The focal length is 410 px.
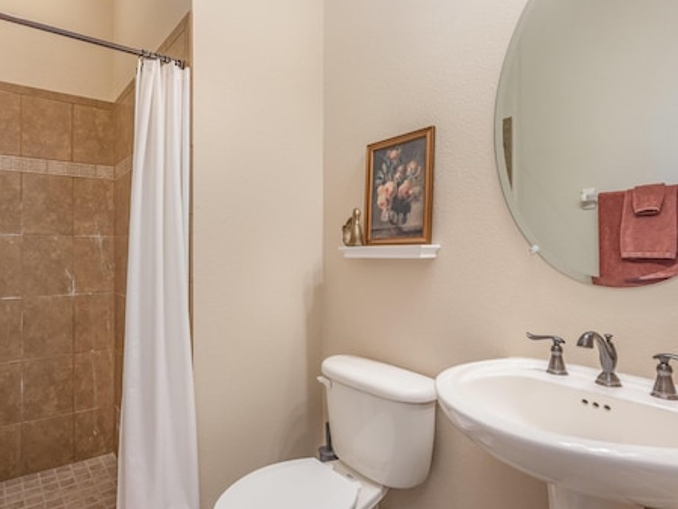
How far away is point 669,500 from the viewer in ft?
2.35

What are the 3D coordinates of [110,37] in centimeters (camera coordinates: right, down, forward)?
(-146, -139, 241)

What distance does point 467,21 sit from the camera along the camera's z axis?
4.54 ft

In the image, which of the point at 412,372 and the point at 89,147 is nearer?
the point at 412,372

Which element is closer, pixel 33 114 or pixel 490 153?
pixel 490 153

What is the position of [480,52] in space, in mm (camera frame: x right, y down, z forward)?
(434, -638, 1355)

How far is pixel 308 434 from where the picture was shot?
1.90 m

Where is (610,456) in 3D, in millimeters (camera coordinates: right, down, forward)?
(408, 309, 704)

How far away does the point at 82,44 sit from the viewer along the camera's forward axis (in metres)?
2.24

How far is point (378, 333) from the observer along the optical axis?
1.68 m

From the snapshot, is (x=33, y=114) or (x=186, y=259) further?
(x=33, y=114)

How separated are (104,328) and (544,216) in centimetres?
225

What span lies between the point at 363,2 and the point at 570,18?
847mm

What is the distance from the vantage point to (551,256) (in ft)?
4.01

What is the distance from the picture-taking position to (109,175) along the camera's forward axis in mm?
2250

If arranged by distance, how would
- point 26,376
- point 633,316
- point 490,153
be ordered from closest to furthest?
1. point 633,316
2. point 490,153
3. point 26,376

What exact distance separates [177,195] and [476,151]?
3.38ft

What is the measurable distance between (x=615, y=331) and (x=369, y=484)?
0.88 meters

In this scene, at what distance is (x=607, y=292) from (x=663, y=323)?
0.12 metres

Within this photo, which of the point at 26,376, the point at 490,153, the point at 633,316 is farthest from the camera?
the point at 26,376

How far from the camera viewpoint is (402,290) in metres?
1.59

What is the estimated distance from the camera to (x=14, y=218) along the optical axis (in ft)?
6.33

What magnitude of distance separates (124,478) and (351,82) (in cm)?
180
